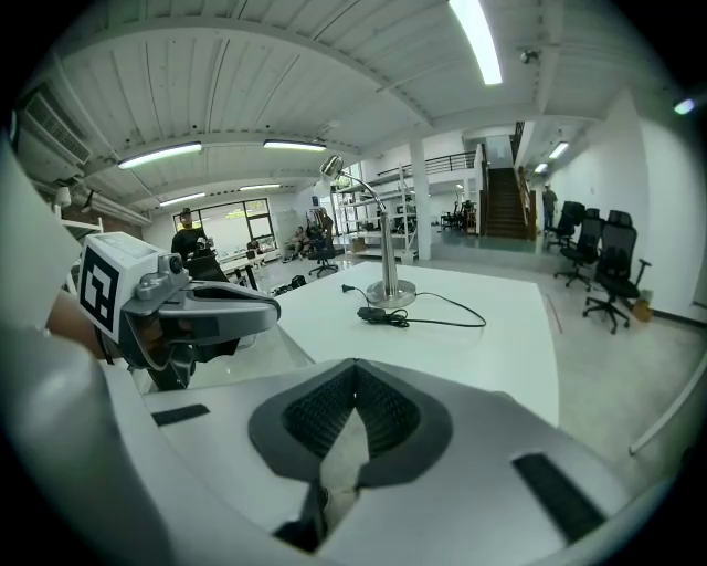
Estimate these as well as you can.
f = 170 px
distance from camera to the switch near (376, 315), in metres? 0.362 metres
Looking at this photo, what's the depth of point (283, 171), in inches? 151.3 inches
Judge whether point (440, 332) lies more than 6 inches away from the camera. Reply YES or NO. YES
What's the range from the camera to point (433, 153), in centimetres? 368.7 centimetres
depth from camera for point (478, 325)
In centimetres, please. 29.6 centimetres
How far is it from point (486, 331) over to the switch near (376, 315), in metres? 0.236 metres
